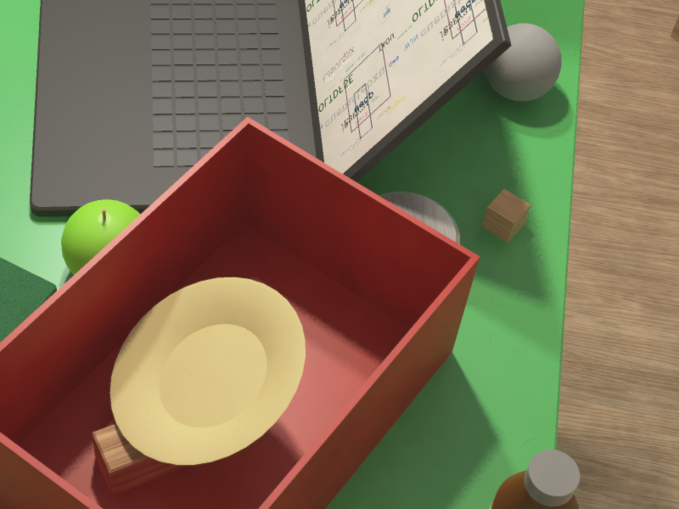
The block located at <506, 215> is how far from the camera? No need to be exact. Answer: 103 cm
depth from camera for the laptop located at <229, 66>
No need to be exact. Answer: 113 cm
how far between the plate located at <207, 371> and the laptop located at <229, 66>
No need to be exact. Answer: 34 cm
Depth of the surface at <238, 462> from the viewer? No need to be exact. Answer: 91 cm
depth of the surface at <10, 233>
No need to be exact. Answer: 101 cm
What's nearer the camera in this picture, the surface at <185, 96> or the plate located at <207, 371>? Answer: The plate located at <207, 371>
